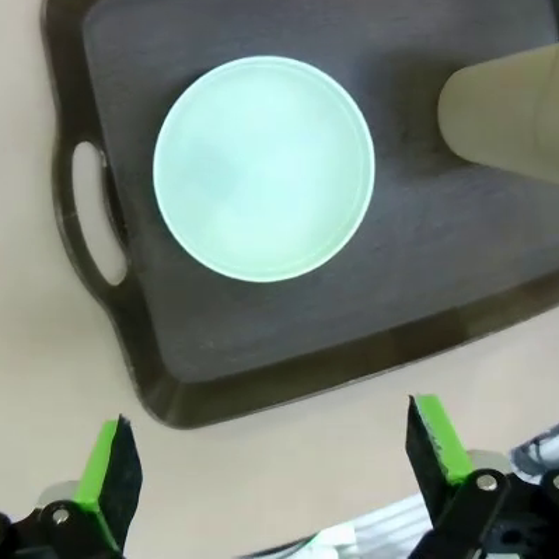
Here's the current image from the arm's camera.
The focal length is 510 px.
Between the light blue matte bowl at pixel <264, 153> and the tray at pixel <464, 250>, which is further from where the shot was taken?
The tray lies farther out.
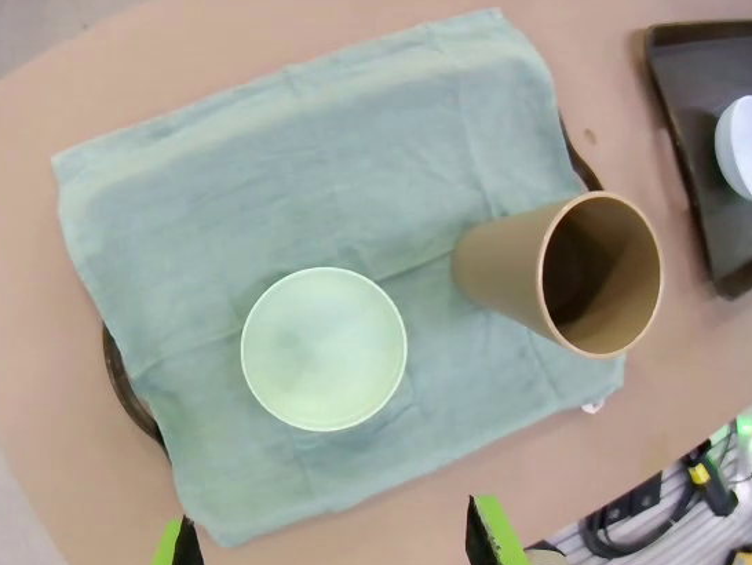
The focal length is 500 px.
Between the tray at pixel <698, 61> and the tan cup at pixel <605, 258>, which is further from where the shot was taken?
The tray lies farther out.
